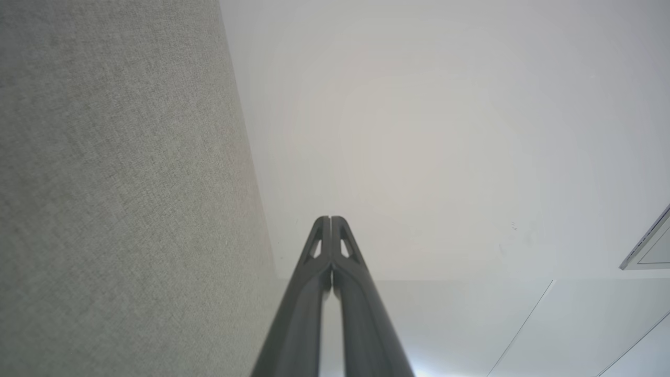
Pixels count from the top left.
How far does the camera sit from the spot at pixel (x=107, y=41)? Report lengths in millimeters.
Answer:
about 145 millimeters
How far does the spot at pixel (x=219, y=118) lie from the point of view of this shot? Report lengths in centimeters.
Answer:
about 28.3 centimeters
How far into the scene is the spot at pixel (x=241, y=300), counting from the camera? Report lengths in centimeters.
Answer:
about 32.7 centimeters
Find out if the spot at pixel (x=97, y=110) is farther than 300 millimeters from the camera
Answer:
no
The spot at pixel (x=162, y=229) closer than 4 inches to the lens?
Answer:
no
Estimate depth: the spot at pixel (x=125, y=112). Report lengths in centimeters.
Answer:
about 15.8 centimeters
